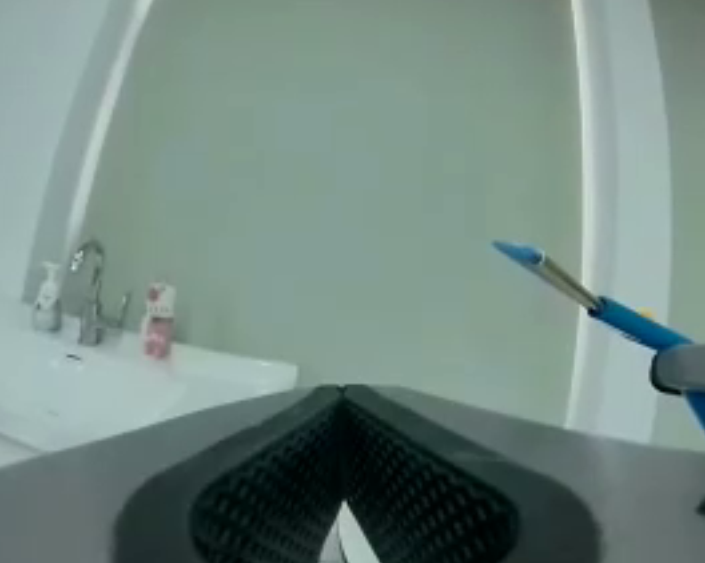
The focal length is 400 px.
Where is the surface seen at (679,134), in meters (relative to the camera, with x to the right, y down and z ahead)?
(1.165, -0.463, 1.141)

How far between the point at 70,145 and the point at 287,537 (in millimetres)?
1291

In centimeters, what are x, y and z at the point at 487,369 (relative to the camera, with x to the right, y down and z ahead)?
(38.4, 26.0, 115.0)

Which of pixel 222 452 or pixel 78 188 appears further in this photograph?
pixel 78 188

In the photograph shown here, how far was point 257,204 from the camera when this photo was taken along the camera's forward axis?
3.667 ft

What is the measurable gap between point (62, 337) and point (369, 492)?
3.477ft

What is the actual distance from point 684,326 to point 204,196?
1.579m

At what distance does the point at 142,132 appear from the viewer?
1.101m

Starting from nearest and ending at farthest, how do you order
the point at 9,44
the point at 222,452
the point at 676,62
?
the point at 222,452, the point at 9,44, the point at 676,62

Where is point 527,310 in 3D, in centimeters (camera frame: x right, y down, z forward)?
(51.1, 9.7, 115.4)

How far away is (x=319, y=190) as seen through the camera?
1125 mm

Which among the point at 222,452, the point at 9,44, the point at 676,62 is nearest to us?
the point at 222,452

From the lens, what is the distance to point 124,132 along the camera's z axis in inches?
43.25

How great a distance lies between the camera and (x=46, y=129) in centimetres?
93.5

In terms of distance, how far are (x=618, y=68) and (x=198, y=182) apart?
1357 mm

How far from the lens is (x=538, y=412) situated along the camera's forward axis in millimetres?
1157

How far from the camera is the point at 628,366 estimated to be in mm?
1050

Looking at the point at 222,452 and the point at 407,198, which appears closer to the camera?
the point at 222,452

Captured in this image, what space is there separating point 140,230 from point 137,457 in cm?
119.7

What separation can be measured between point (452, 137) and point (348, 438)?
3.857ft

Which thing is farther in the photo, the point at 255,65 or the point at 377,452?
the point at 255,65

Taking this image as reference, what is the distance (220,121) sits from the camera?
43.74 inches

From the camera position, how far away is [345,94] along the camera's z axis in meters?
1.125
